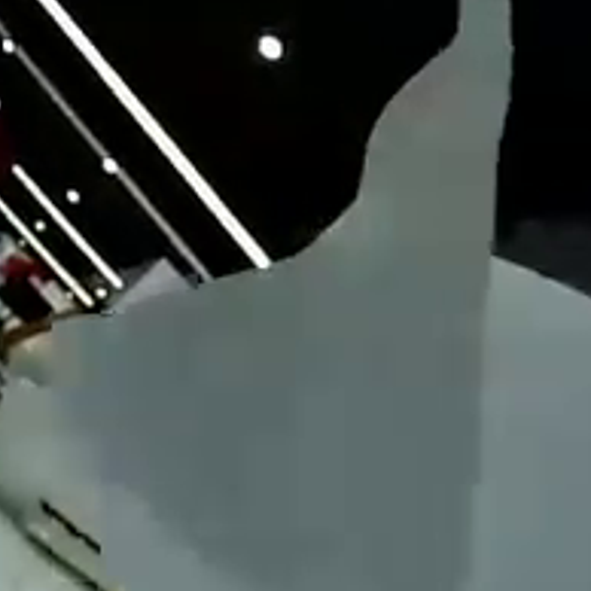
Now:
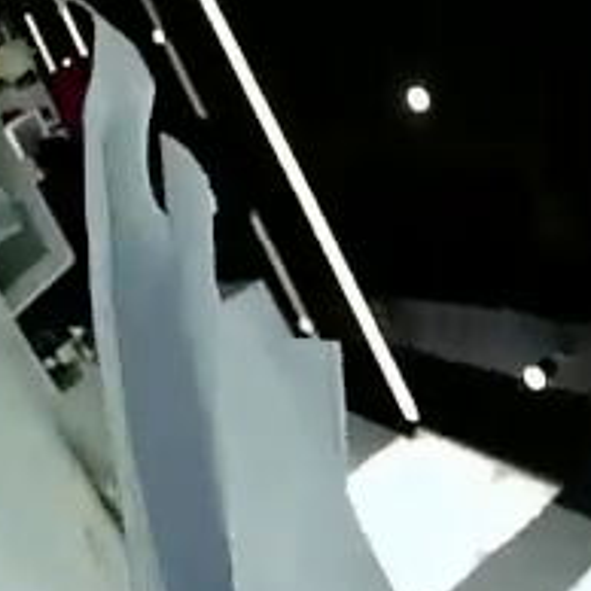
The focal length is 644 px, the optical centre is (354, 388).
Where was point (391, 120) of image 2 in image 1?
[249, 71]
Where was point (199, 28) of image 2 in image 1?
[45, 28]
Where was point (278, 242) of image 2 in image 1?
[167, 214]
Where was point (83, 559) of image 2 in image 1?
out of view
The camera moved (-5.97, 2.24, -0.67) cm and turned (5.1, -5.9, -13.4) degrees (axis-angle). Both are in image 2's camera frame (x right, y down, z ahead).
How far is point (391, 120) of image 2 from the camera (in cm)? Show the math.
In image 1: (249, 71)
Lens distortion: too large to triangulate
Depth by eye ~ 342.2 cm
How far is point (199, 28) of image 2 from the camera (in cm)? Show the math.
In image 1: (45, 28)
Lens distortion: too large to triangulate
Depth by eye ~ 444.4 cm
